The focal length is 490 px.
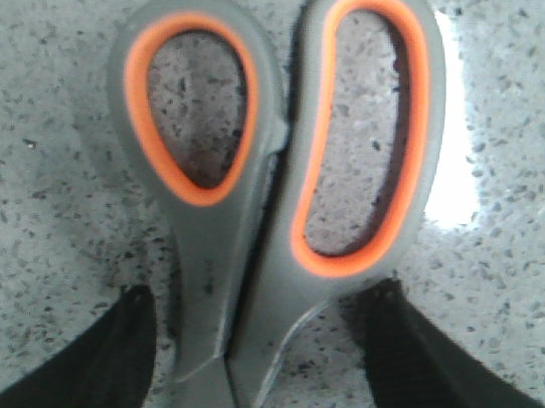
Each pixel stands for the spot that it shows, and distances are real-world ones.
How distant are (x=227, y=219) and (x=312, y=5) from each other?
0.054 metres

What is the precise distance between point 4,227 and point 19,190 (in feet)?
0.036

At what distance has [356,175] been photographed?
0.404 ft

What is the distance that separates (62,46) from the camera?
0.398 ft

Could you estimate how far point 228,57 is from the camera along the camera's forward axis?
12.0cm

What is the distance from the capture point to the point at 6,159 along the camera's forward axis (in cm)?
12.7

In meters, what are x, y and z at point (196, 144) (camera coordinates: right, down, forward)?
(-0.019, -0.015, 0.124)

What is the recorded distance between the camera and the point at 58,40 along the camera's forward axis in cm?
12.1

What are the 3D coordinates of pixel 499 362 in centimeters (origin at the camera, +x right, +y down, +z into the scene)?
(5.7, 3.9, 12.8)

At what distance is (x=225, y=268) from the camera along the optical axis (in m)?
0.120

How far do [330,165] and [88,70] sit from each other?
64 millimetres

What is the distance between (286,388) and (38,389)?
7.5cm

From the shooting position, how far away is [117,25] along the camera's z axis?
120 mm

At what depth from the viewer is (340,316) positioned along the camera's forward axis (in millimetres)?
130

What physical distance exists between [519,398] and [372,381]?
0.041 m

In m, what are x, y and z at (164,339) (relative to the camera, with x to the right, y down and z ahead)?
(-0.029, 0.036, 0.133)

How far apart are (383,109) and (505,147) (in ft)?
0.098

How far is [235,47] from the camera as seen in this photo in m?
0.114
